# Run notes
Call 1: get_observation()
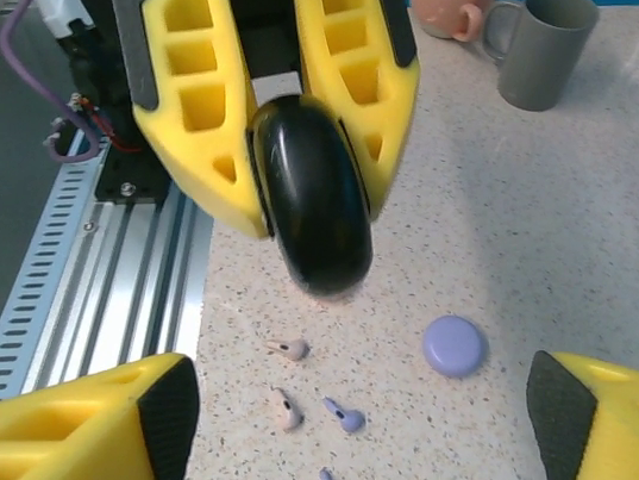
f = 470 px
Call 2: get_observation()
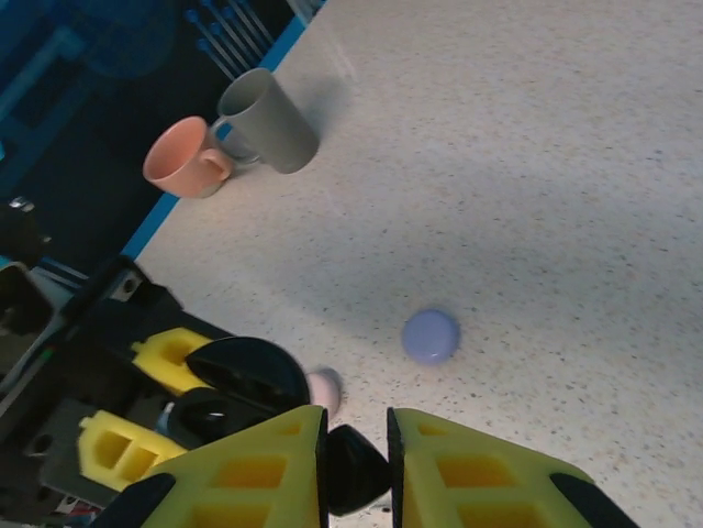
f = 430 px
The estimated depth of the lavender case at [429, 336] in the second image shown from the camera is 36.5 centimeters.
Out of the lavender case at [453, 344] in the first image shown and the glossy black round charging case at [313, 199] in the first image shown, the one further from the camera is the lavender case.
